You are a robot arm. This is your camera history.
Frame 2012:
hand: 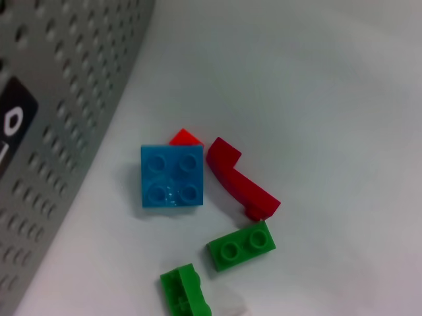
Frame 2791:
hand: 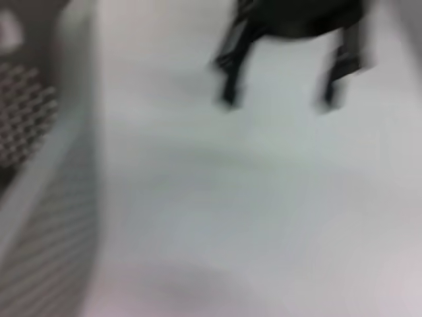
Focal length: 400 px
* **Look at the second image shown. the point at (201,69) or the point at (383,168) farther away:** the point at (201,69)
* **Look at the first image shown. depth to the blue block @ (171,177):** 198 mm
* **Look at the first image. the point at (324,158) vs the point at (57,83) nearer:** the point at (57,83)
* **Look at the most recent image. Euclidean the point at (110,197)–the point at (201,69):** 238 mm
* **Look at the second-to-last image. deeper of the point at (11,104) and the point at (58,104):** the point at (58,104)
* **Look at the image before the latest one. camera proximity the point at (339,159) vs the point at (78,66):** the point at (78,66)
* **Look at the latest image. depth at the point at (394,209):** 380 mm
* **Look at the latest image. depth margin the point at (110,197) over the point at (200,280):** 46 mm
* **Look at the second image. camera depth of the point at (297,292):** 309 mm
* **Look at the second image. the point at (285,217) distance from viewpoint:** 359 mm
